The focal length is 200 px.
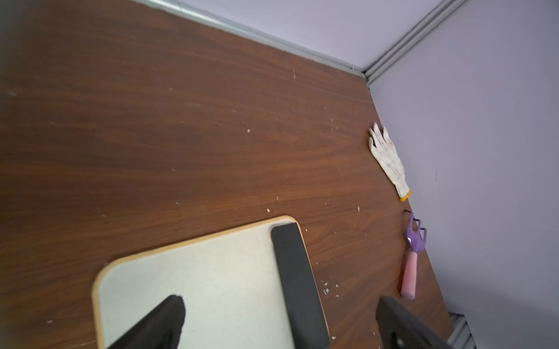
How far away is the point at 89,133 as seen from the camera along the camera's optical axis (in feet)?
0.734

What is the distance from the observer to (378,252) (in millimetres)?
413

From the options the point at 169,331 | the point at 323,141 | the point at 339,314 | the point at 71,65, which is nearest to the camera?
the point at 169,331

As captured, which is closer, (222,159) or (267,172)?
(222,159)

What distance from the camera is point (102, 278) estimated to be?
0.637ft

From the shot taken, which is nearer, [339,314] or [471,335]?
[339,314]

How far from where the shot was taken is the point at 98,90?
241 mm

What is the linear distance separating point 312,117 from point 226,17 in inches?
9.58

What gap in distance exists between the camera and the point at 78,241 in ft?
0.637

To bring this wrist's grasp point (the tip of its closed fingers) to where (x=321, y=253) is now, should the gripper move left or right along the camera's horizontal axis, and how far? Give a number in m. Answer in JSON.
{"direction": "right", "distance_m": 0.073}

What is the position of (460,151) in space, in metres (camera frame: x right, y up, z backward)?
(0.457, 0.079, -0.492)

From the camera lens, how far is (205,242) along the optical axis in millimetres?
248

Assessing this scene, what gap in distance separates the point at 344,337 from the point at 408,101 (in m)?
0.576

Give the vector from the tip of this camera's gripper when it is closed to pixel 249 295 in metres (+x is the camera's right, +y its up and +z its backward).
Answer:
(-0.039, -0.086, -0.161)

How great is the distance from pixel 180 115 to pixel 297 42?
0.340 meters

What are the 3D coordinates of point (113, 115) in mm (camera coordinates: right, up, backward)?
(-205, 80, -241)

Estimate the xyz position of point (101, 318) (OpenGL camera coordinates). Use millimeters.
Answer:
(-171, -120, -186)

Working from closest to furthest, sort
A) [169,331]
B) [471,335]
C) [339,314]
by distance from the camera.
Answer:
1. [169,331]
2. [339,314]
3. [471,335]

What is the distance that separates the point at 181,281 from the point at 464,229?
64.4 cm

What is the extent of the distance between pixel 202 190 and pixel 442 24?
2.204ft

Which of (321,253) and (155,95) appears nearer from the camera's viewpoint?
(155,95)

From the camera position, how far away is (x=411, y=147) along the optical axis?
565mm

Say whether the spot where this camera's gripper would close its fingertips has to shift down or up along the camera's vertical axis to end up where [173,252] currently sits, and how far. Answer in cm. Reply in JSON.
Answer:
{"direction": "down", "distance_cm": 2.5}

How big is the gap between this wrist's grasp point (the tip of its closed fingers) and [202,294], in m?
0.178

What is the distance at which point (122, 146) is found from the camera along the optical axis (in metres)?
0.235

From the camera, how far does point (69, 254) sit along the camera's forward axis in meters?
0.188

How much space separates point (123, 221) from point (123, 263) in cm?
4.1
